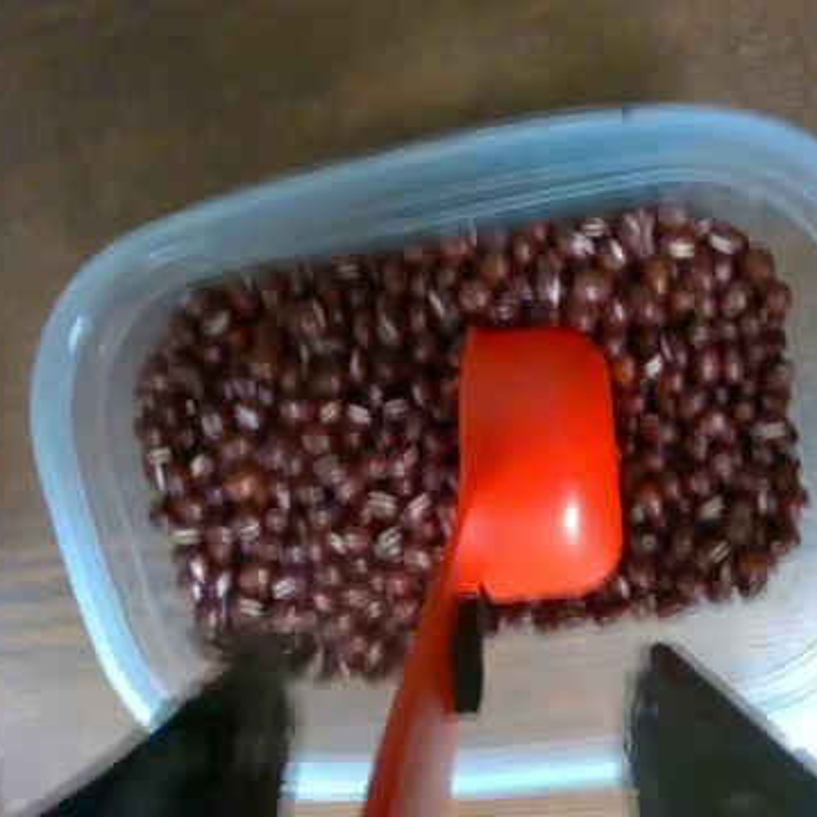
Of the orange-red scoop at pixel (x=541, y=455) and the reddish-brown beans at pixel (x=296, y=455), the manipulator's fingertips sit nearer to the orange-red scoop.
